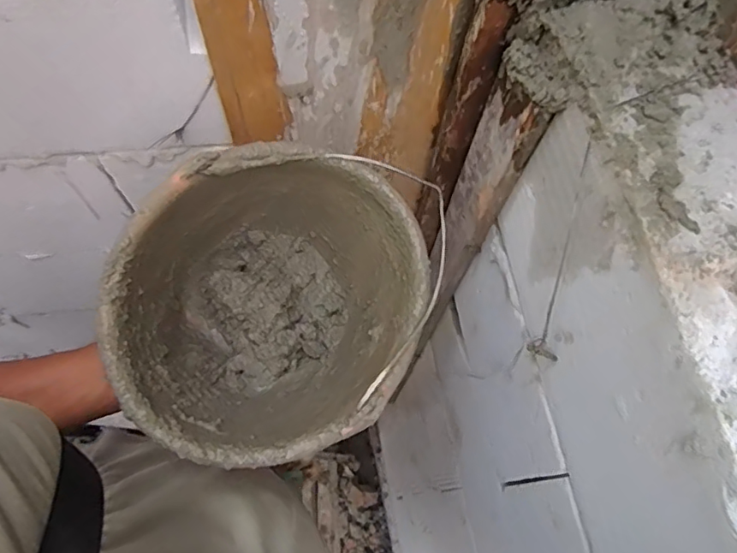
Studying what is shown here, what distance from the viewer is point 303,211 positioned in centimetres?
51.4

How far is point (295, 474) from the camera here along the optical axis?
4.636 ft

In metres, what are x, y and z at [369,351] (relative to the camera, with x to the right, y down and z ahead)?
(0.001, 0.065, 0.467)

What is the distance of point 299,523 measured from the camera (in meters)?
0.488

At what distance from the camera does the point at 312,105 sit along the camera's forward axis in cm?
48.2

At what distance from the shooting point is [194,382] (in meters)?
0.463

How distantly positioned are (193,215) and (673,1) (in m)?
0.377

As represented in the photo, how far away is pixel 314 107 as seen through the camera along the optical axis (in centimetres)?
48.5

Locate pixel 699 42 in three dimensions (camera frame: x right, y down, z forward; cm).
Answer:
(21.9, -15.5, 35.7)

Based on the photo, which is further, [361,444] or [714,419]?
[361,444]

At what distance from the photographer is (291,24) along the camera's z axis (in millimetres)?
401

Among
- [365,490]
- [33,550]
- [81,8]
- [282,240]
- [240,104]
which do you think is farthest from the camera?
[365,490]

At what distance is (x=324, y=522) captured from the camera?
5.542ft

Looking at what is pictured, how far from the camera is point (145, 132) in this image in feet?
1.658

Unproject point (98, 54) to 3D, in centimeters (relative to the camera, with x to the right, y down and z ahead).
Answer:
(-21.3, -17.5, 42.4)

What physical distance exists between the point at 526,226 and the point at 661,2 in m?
0.185

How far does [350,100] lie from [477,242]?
0.638 ft

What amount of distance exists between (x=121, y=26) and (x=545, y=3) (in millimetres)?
307

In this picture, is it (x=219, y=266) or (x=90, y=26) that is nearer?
(x=90, y=26)

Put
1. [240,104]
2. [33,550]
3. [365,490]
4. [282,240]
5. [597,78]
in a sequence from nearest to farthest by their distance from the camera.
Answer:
1. [33,550]
2. [597,78]
3. [240,104]
4. [282,240]
5. [365,490]

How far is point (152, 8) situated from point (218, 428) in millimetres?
311

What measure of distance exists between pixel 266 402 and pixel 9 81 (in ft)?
1.113

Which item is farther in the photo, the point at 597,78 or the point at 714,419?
the point at 597,78
